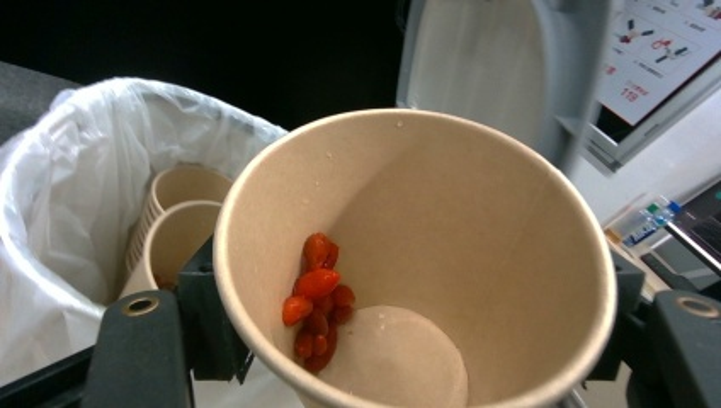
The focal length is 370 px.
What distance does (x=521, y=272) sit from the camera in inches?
3.69

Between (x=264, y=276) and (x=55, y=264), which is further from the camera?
(x=55, y=264)

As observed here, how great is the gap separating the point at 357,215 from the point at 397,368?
0.179ft

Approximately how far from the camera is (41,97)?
1.20 metres

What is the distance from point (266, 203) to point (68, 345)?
4.15 inches

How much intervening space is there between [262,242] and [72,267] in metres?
0.23

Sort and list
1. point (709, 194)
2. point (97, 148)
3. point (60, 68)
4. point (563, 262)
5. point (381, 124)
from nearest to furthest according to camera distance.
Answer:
point (563, 262) < point (381, 124) < point (97, 148) < point (60, 68) < point (709, 194)

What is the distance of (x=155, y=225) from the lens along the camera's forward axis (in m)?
0.18

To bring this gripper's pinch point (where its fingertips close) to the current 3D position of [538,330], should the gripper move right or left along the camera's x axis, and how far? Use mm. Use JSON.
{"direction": "right", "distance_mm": 31}

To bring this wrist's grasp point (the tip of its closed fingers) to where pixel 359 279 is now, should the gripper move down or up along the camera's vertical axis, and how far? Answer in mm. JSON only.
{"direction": "down", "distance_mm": 23}

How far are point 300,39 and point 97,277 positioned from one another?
114.8cm

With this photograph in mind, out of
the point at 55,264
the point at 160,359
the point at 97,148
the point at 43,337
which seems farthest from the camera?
the point at 55,264

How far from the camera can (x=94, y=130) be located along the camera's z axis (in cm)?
20.0

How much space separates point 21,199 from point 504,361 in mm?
186

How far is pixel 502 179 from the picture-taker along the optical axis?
0.313 ft

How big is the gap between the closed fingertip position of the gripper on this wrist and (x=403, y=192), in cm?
1.4

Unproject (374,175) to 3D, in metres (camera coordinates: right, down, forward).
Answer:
(0.005, -0.009, 0.115)

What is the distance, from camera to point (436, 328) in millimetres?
146

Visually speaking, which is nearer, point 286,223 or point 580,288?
point 580,288

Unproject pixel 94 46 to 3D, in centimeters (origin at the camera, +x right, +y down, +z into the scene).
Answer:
(-82.8, -49.0, 114.3)

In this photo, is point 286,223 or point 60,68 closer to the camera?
point 286,223

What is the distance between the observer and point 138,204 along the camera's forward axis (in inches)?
10.43

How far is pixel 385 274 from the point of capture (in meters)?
0.14

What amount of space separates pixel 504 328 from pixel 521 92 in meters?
0.10

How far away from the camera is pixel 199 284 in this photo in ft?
0.23

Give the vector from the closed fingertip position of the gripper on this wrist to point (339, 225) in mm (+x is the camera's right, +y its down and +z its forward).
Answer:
(-16, 1, 12)

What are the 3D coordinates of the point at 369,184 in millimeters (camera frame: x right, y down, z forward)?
(3, -6, 117)
